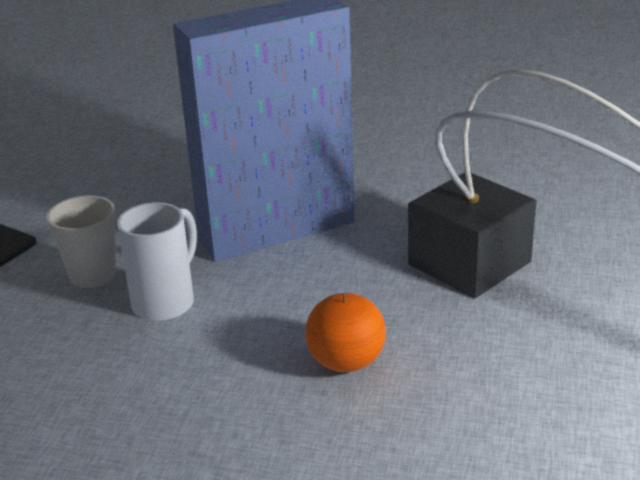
Q: What is the distance between the camera and the mug @ (158, 259)? No need to be exact. Reply in plain English.
A: Around 1.09 m.
Q: distance from camera to the box @ (268, 123)? No need to be exact. Reply in plain English.
A: Depth: 1.16 m.
Q: What depth would a depth sensor at the camera report for the cup @ (85, 243)? No need to be exact. Reply in plain English.
A: Depth: 1.14 m.
Q: Camera-to-surface at (250, 100) range? No need to be exact. Reply in plain English.
A: 1.14 m or so.
Q: Is the surface at (298, 160) at a shallower depth than the surface at (614, 365)? Yes or no?
A: No
Q: What depth does the camera see the surface at (481, 216) at? No need to be exact. Reply in plain English.
A: Somewhere near 1.12 m.
Q: Please report the distance between the lens and the surface at (449, 191). No need to be exact. Reply in plain English.
A: I'd say 1.17 m.
